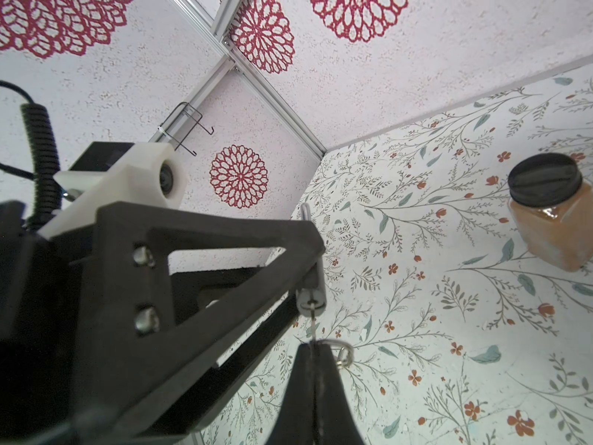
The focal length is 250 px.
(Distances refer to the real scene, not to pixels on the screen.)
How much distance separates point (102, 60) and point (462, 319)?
2.628ft

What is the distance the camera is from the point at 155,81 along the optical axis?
2.028 ft

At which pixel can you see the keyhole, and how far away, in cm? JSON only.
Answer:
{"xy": [310, 302], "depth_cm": 10.9}

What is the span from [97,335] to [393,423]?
30.4 centimetres

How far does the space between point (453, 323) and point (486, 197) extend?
16.6 centimetres

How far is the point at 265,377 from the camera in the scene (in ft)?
1.470

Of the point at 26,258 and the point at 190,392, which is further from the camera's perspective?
the point at 190,392

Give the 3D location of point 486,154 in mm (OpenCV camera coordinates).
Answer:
(285, -96, 348)

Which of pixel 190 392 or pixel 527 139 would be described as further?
pixel 527 139

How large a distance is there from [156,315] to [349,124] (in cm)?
71.5

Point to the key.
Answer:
(312, 327)

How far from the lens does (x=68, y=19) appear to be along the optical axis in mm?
539

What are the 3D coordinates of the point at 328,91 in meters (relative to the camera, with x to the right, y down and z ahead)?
(0.086, -0.326, 0.648)

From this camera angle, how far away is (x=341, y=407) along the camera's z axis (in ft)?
0.211

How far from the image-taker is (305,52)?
1.929 feet

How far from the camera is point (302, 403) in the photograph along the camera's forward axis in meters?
0.066

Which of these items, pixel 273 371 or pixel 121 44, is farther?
pixel 121 44

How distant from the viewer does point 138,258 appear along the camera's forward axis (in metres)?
0.085

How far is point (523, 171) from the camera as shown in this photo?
19.1 cm
